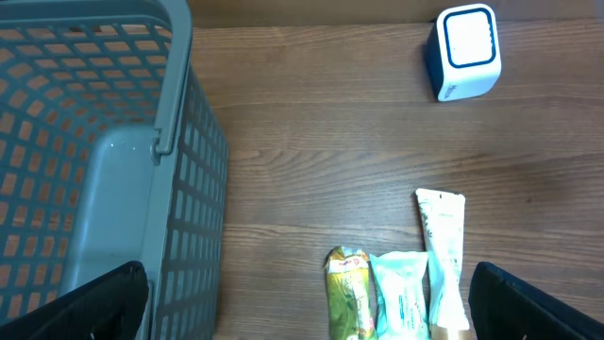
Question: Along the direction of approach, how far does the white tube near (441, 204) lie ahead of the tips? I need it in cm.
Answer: 31.5 cm more.

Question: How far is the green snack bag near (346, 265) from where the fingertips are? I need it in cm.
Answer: 34.4 cm in a straight line.

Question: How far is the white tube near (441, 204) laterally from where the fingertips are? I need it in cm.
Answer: Something like 20.4 cm to the right.

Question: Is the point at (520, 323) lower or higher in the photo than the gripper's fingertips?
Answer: The point at (520, 323) is lower in the photo.

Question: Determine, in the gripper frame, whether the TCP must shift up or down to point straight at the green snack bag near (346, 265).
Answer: Move down.

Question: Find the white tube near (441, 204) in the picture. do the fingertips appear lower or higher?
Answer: The fingertips are lower in the picture.

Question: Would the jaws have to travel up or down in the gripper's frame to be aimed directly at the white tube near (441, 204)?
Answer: Move down.

